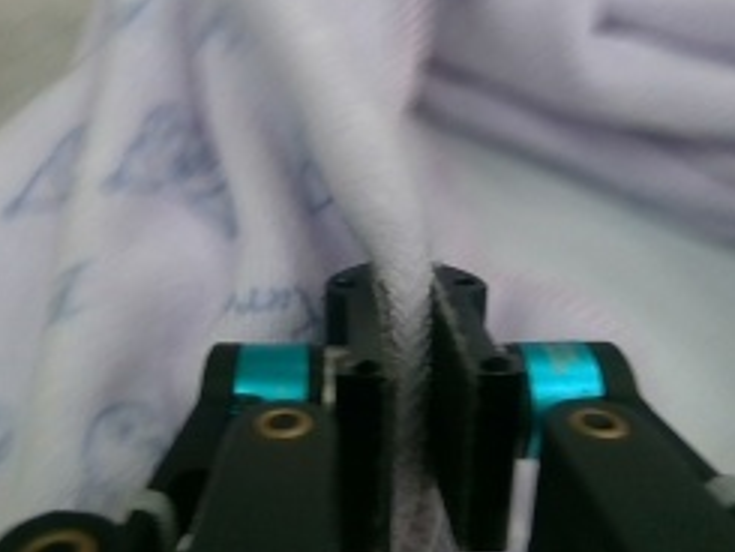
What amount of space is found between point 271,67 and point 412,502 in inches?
3.44

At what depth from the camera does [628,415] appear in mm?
72

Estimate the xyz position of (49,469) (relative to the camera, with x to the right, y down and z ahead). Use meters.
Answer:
(-0.058, 0.035, 0.114)

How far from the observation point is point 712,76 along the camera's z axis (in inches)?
6.74

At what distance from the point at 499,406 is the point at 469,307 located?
0.018 m

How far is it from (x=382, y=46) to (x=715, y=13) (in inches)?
3.51

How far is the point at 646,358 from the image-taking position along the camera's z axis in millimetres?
159

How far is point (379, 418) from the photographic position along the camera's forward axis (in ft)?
0.257

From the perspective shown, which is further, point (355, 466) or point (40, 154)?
point (40, 154)

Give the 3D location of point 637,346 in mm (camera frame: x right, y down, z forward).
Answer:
(65, 17, 160)

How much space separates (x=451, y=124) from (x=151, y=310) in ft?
0.382

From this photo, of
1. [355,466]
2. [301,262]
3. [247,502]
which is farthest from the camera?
[301,262]

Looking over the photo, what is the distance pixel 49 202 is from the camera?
6.30 inches

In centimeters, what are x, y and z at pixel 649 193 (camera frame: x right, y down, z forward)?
(7.7, -2.3, 18.3)

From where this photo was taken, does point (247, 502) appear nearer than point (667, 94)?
Yes

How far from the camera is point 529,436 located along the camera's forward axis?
0.081m

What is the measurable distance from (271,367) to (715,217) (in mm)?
144

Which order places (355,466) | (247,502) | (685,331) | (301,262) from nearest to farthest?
(247,502) → (355,466) → (301,262) → (685,331)

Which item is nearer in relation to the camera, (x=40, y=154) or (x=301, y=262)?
(x=301, y=262)

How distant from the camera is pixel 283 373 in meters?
0.081

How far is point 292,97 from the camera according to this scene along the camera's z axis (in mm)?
127

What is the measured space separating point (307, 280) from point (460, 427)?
0.180 ft

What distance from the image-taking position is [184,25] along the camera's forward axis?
0.158 meters
